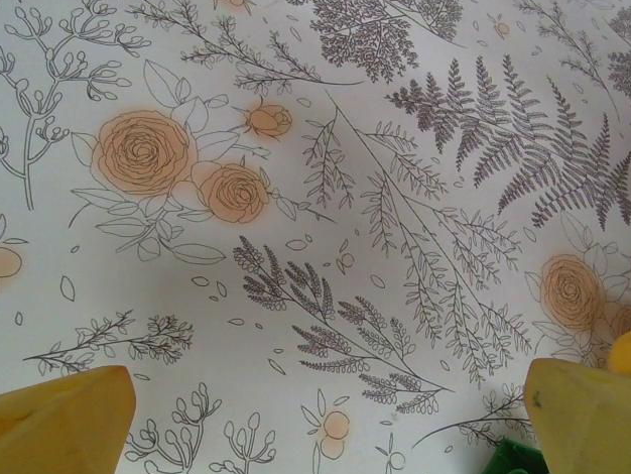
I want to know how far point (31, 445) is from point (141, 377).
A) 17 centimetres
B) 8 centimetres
B
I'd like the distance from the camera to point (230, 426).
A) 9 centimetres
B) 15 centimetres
B
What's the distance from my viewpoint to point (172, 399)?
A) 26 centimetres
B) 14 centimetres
B
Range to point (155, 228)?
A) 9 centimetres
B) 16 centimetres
B
